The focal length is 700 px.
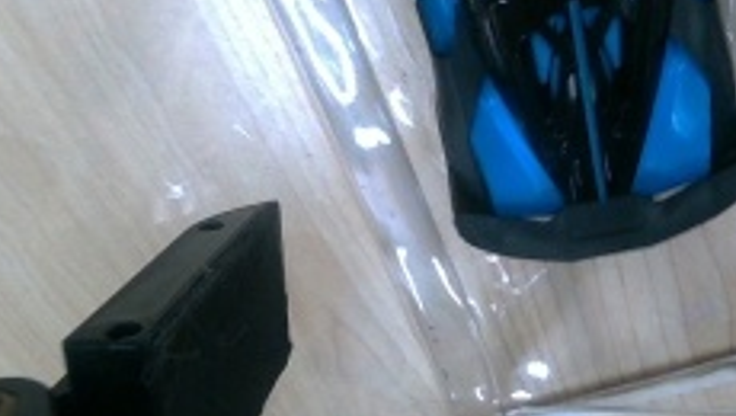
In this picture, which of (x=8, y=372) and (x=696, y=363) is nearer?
(x=696, y=363)

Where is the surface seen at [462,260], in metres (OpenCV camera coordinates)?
(0.028, 0.015, 0.201)

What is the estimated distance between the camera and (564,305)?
0.666 feet

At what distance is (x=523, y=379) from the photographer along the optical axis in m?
0.217

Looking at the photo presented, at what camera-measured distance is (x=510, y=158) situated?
0.153 m

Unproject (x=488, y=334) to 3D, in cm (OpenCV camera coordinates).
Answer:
(3.7, 3.9, 21.1)

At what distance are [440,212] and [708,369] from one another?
0.102 metres

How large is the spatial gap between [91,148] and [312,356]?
87mm

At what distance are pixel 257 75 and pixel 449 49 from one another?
2.23 inches

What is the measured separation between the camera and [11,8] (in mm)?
184

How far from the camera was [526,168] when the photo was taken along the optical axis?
153 millimetres

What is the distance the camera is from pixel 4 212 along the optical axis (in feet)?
0.694

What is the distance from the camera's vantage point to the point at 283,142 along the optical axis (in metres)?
0.191

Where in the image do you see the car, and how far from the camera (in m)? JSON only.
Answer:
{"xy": [571, 24], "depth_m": 0.140}

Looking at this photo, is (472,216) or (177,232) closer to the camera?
(472,216)

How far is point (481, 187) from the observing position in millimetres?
159

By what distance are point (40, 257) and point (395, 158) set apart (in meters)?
0.109

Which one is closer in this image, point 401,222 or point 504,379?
point 401,222
